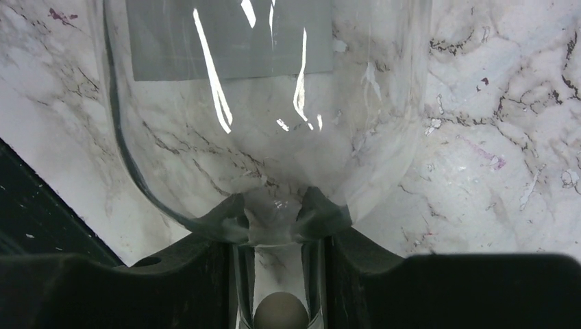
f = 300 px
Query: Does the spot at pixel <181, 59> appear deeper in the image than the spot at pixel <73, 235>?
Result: No.
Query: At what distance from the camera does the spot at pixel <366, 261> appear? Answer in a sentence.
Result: I'd estimate 7.1 cm.
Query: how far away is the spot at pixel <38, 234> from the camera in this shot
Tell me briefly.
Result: Estimated at 17.5 cm.
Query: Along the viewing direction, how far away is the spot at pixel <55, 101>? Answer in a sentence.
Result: The depth is 15.3 cm.
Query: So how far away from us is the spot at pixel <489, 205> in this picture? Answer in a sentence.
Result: It's about 14.3 cm away.
